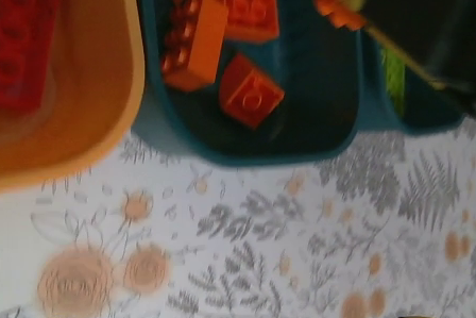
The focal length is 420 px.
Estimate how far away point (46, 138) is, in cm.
19.2
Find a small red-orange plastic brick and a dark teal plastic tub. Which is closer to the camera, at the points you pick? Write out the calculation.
Small red-orange plastic brick: pixel (249, 94), depth ≈ 27.0 cm
Dark teal plastic tub: pixel (312, 62), depth ≈ 29.9 cm
Compare the depths: 27.0 < 29.9
Closer: small red-orange plastic brick
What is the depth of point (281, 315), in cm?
31.9
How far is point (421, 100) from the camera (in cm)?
41.7
